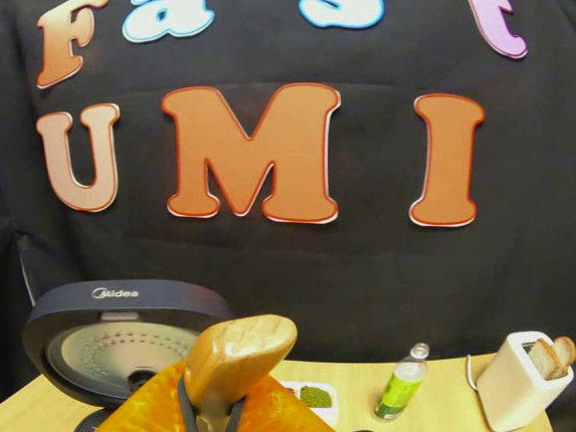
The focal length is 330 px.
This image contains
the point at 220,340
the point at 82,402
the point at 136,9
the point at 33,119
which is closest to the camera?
the point at 220,340

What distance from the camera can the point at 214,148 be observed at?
2.127ft

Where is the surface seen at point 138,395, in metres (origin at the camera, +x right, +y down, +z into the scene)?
(-0.051, 0.077, 0.092)

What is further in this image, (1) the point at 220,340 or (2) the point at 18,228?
(2) the point at 18,228

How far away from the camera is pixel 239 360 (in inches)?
3.62

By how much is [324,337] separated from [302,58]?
71.3cm

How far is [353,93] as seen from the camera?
1.976 feet

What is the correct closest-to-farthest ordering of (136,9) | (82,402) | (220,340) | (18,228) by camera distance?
(220,340) → (82,402) → (136,9) → (18,228)

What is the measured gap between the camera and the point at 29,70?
2.059ft

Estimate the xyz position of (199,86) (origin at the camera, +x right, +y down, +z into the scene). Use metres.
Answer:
(-0.176, -0.318, 0.619)

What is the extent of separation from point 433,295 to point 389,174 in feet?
1.118

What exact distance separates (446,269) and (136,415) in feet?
2.407

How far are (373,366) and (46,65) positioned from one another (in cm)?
127.7

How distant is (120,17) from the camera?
58.0cm

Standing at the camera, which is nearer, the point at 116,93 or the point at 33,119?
the point at 116,93

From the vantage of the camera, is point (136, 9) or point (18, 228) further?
point (18, 228)

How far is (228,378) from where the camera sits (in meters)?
0.092

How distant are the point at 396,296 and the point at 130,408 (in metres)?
0.703

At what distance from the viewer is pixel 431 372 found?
64.5cm

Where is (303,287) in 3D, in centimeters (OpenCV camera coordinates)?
(3.9, 18.3, 71.1)

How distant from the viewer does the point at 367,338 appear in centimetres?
73.0

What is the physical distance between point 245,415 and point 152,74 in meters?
0.749

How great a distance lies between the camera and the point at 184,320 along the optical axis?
244 millimetres
